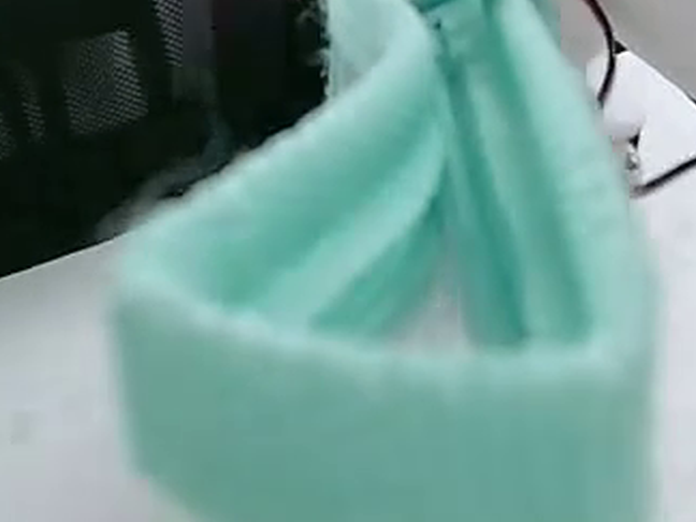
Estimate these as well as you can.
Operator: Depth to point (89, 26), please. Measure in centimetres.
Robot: Maybe 57.2cm.
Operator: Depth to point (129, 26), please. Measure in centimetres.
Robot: Maybe 58.1cm.
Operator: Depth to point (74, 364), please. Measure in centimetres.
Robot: Maybe 42.2cm.
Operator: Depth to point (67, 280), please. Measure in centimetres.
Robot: Maybe 47.5cm.
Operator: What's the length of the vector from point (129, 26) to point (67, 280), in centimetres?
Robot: Roughly 17.9cm in a straight line.
